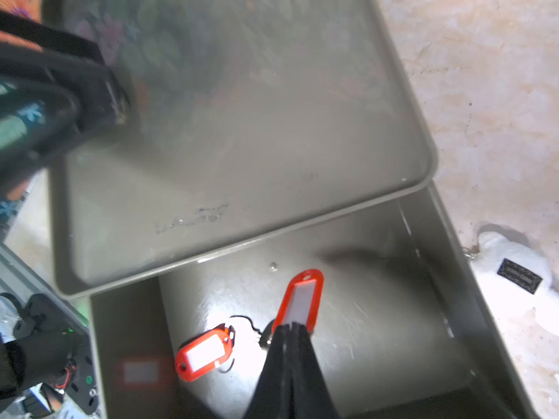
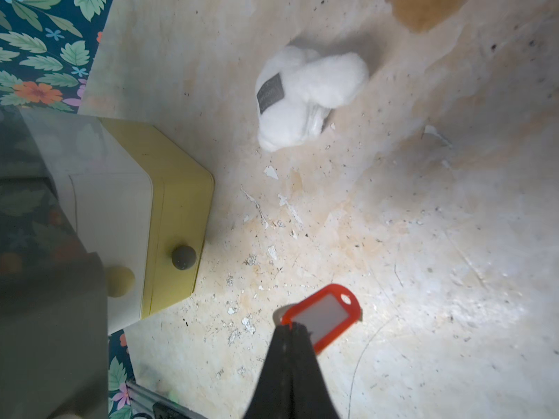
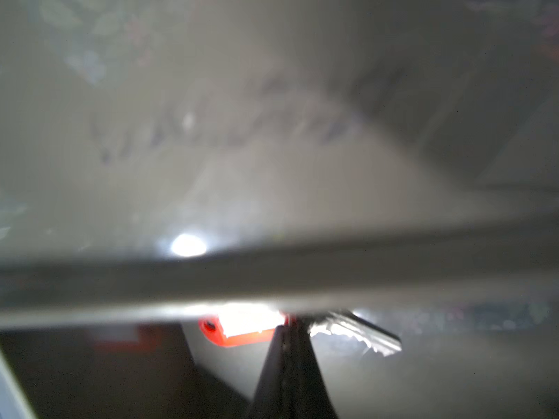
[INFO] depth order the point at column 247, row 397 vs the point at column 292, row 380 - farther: The point at column 247, row 397
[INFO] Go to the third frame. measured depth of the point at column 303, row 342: 8cm
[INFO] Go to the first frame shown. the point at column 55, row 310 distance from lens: 39cm
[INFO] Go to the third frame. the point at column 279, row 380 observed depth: 7cm
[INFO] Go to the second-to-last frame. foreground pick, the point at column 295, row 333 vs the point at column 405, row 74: The point at column 295, row 333
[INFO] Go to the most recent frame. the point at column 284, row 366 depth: 7cm
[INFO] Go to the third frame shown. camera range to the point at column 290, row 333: 9cm
